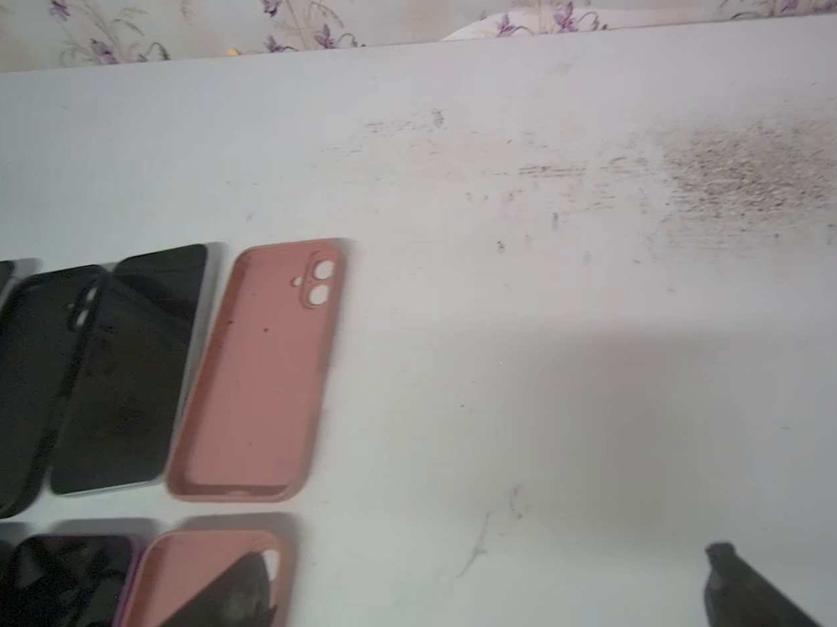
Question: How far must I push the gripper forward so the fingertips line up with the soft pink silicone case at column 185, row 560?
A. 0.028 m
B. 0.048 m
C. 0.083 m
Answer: C

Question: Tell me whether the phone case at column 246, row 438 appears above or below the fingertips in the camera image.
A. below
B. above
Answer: B

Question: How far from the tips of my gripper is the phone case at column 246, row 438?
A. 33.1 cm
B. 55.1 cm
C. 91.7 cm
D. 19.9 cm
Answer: D

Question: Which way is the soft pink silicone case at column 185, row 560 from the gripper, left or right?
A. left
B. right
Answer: A

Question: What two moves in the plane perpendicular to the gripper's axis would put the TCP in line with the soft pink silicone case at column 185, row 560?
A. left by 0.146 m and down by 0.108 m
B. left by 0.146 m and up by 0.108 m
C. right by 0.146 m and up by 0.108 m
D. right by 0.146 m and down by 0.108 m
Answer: A

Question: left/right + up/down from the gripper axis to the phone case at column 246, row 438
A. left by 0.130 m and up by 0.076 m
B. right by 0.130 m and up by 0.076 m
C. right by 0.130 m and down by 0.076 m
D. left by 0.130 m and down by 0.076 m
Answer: D

